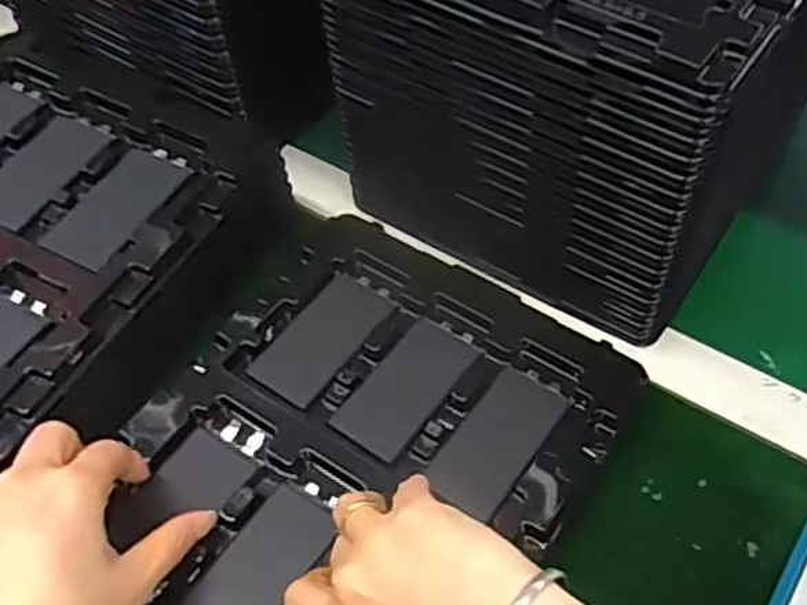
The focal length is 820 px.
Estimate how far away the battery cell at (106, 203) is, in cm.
46.2
